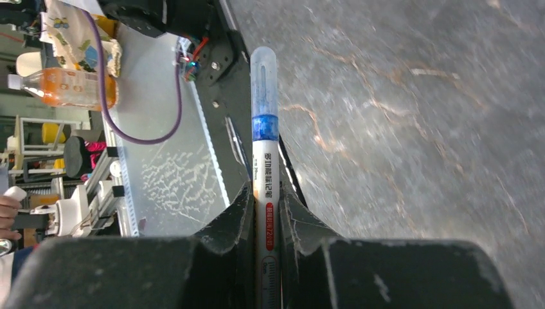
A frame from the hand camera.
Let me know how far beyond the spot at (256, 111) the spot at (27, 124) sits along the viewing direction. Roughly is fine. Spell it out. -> Three thousand five hundred twenty-eight millimetres
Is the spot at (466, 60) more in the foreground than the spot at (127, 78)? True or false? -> True
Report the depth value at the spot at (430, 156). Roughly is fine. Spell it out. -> Two hundred eleven millimetres
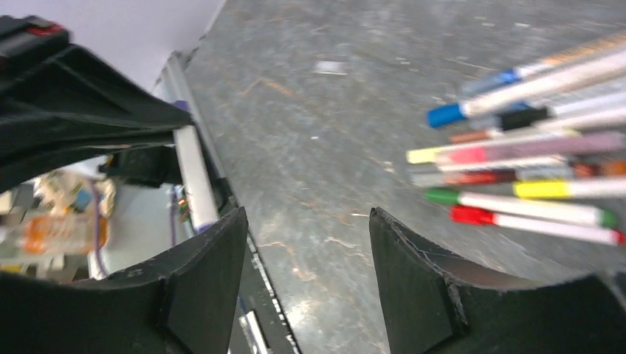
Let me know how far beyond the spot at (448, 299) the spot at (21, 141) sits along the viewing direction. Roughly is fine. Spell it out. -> Eighty-nine millimetres
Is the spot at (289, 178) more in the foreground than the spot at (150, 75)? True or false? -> True
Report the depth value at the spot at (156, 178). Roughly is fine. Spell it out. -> Four hundred forty-four millimetres
